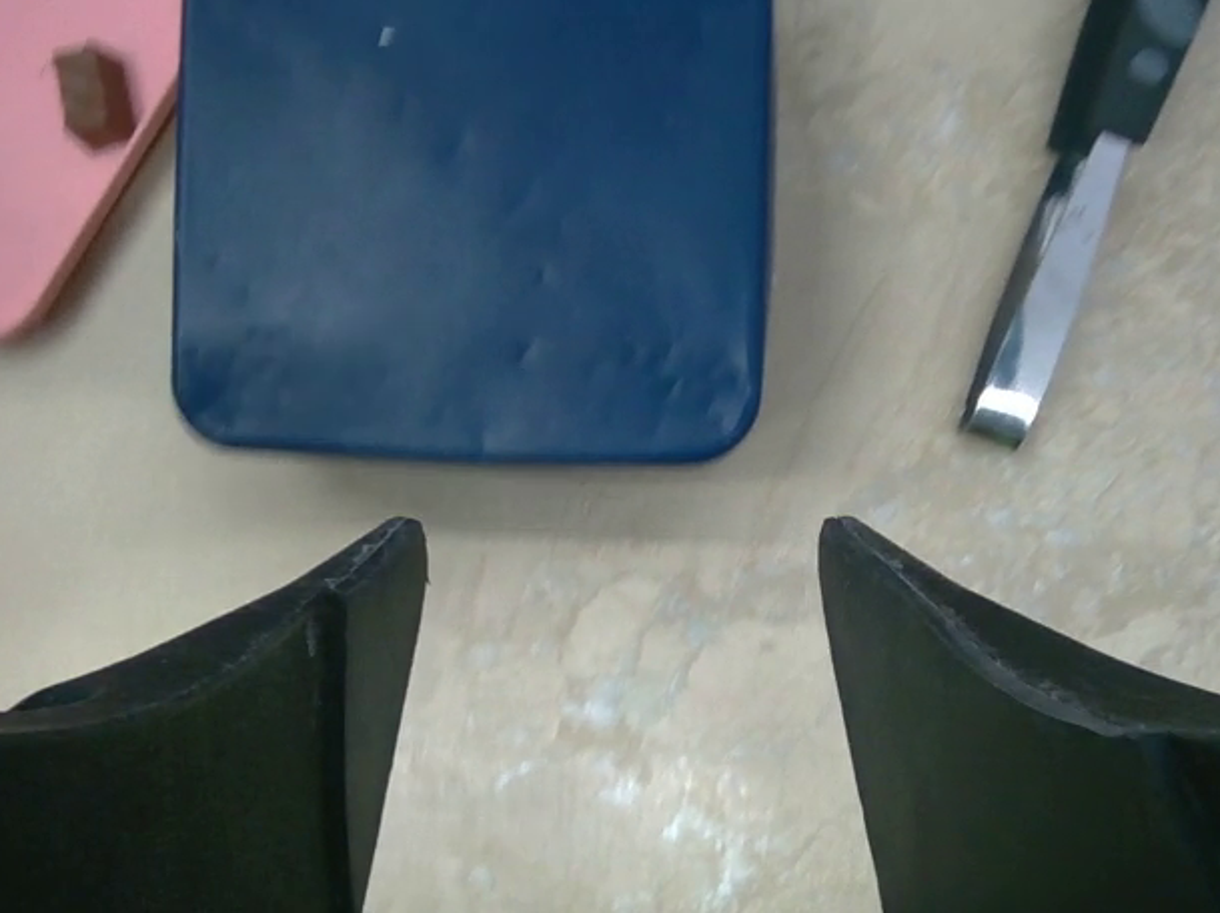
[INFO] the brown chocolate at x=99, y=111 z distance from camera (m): 0.324
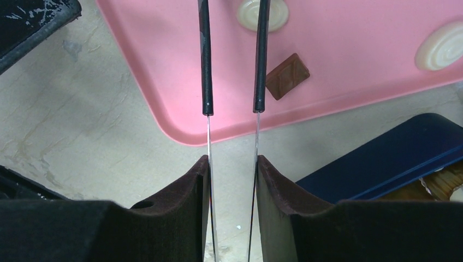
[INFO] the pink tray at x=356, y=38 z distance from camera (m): 0.182
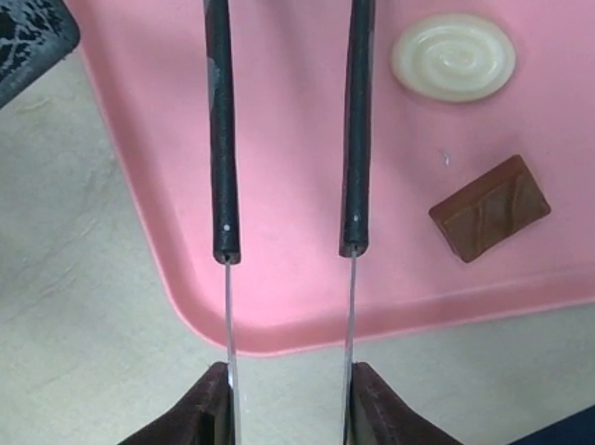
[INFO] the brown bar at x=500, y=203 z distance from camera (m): 0.197
